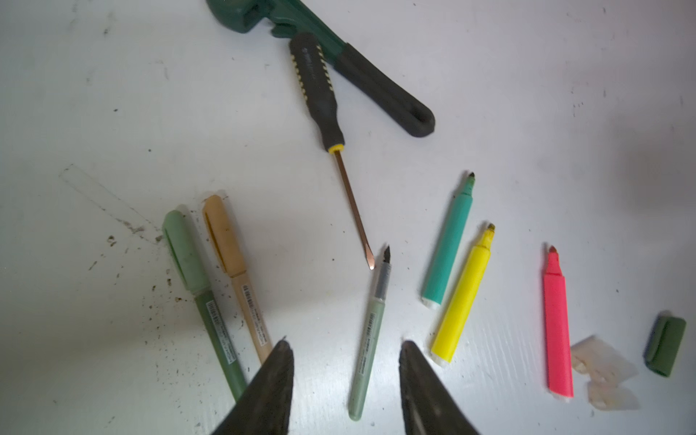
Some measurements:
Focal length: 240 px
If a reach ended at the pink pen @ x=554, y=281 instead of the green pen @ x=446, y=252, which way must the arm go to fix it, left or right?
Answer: left
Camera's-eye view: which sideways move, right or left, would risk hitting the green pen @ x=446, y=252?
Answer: right
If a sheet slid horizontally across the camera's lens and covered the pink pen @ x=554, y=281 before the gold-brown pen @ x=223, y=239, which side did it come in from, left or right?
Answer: right
